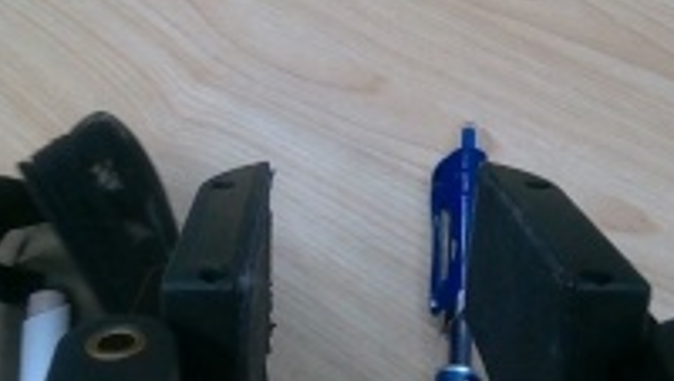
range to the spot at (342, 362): 0.198 metres
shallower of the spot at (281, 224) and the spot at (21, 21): the spot at (281, 224)
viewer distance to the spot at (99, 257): 0.134 metres
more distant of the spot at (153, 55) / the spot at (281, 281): the spot at (153, 55)
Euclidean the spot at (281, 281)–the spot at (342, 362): 0.030 metres
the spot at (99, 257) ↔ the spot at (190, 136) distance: 0.108 metres
